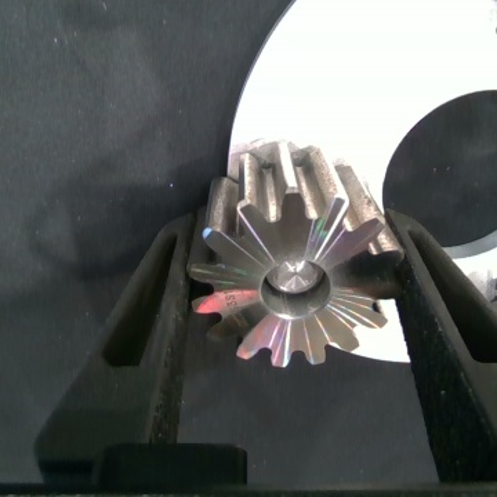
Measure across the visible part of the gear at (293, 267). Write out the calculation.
Actual size ≈ 5.5 cm
Edge pixels: (274, 364), (316, 150)
Apparent size = √((316 − 274)² + (364 − 150)²) = 218 px
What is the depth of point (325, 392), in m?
0.172
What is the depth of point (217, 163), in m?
0.123
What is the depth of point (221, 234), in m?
0.098
